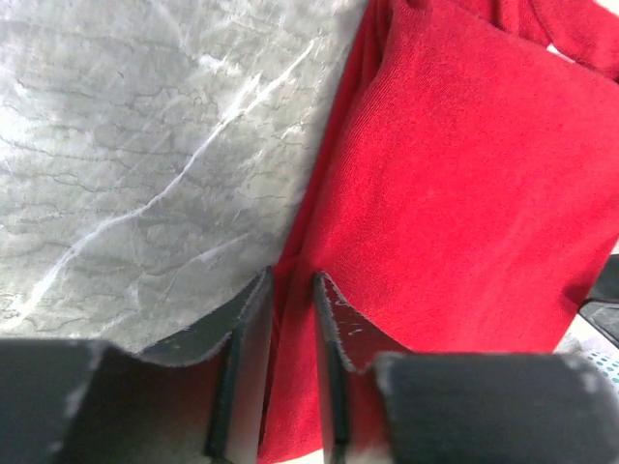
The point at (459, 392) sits 0.031 m from the camera.
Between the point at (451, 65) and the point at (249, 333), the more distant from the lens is the point at (451, 65).
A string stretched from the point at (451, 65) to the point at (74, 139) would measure 0.134 m.
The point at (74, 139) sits 0.105 m from the camera.
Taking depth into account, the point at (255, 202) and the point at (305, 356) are 0.073 m apart.
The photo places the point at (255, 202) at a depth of 0.145 m.
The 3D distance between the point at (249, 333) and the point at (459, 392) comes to 0.063 m.
